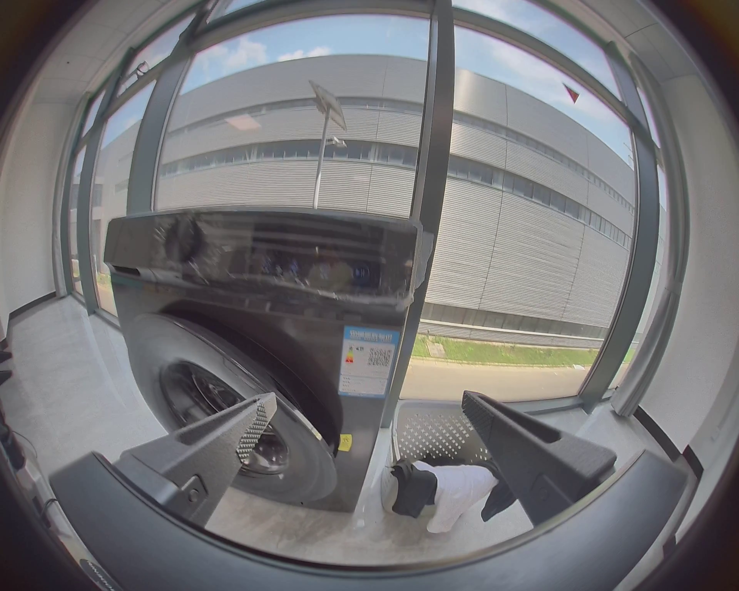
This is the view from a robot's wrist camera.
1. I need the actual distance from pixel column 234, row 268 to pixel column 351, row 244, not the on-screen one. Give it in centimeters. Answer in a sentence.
My estimate is 14.7 cm.
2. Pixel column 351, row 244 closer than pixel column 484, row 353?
Yes.
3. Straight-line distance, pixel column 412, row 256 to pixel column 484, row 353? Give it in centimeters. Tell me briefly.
Just about 90.6 cm.
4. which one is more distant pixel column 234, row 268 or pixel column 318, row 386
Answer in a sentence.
I'd go with pixel column 318, row 386.
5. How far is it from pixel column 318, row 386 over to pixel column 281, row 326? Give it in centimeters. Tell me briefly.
Roughly 10.5 cm in a straight line.
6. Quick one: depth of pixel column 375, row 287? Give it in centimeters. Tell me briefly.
22.2 cm, roughly.
